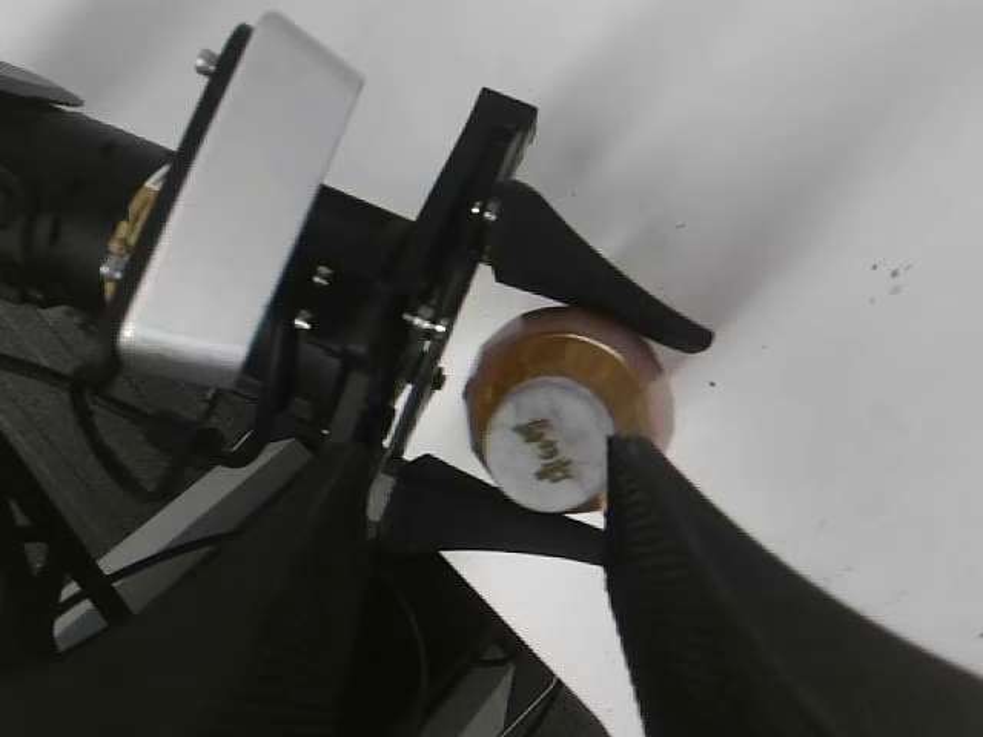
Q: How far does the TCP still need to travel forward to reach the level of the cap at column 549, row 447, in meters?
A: That'd be 0.046 m.
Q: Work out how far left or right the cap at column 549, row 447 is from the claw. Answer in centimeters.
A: Something like 1.5 cm to the right.
